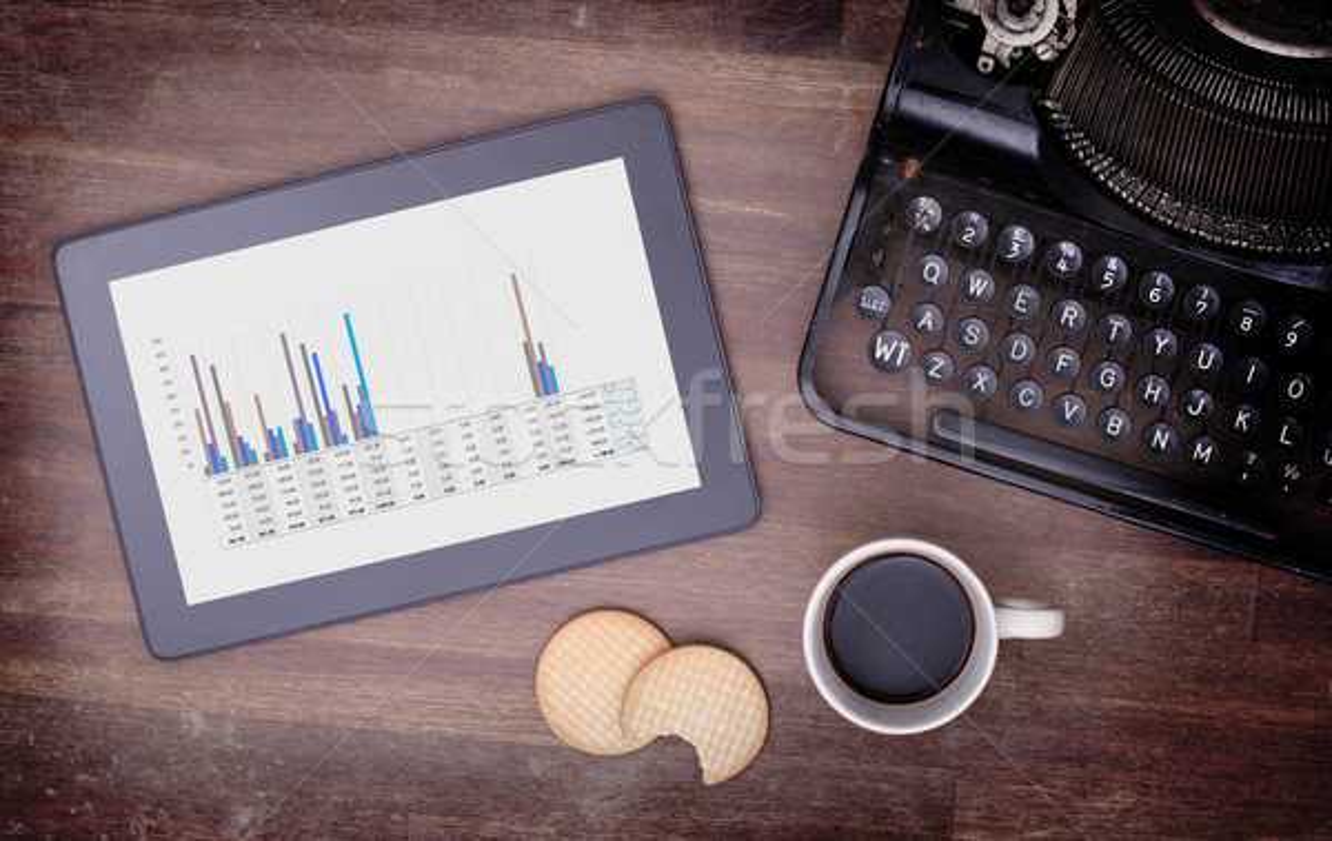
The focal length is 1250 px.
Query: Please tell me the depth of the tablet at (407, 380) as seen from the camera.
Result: 54.8 centimeters
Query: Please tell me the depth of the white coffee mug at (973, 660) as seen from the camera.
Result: 50.6 centimeters
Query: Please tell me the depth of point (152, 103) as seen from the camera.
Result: 55.9 centimeters
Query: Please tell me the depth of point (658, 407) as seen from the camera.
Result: 54.3 centimeters
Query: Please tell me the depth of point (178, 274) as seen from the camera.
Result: 54.9 centimeters
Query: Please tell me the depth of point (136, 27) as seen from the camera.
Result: 55.7 centimeters
